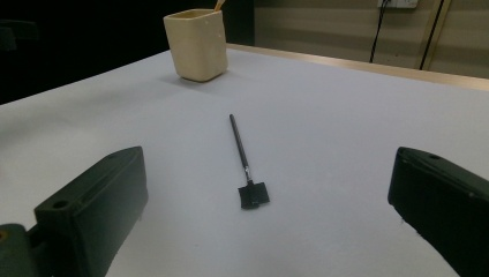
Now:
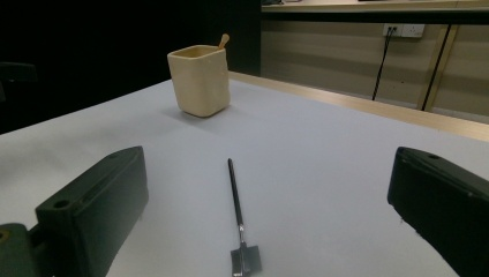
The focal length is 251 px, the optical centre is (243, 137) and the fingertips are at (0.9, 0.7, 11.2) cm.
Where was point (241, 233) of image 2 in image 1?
[247, 173]
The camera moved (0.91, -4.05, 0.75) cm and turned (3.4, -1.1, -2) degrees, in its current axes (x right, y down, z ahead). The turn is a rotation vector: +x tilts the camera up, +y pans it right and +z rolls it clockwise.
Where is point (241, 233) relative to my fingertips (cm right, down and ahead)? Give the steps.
Same point in image 1: (247, 173)
Lens distortion: small
With the camera's turn undone = (247, 173) rotated by (-3.4, 1.1, 2) degrees = (250, 189)
Disparity in y = 189 - 233 = -44 px
Pixels from centre = 189 - 137 = 52 px
Depth = (focal length * move down - pixels from centre * move ahead) / disparity = (251 * (-4.05) - 52 * 0.75) / (-44) = (-1016.55 - 39) / (-44) = -1055.55 / (-44) = 24.0 cm
Right of the camera = (x - centre x) * depth / focal length = (241 - 243) * 24.0 / 251 = -0.2 cm
Down from the camera = (y - centre y) * depth / focal length = (233 - 137) * 24.0 / 251 = 9.2 cm
Offset = (right, down, depth) - fingertips = (-0.2, 9.2, 24.0) - (0.9, 0.7, 11.2) = (-1.1, 8.5, 12.8) cm
Would the fingertips close on that exact spot? no
